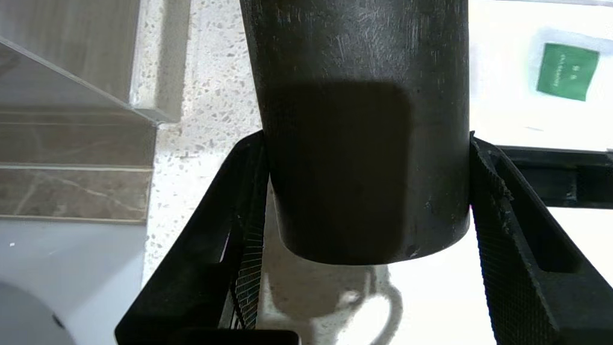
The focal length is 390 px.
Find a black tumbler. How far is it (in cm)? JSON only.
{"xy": [355, 7], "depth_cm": 9.1}
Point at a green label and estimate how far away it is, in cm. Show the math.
Pixel: (569, 61)
Edges: (541, 66), (592, 77)
Size in pixels = √((592 − 541)² + (77 − 66)²) = 52 px
True size ≈ 2.9 cm
Distance = focal length × true size / size in pixels = 390 × 2.9 / 52 = 21.8 cm
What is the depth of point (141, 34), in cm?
26.1
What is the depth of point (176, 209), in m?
0.294
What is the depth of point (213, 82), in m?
0.301
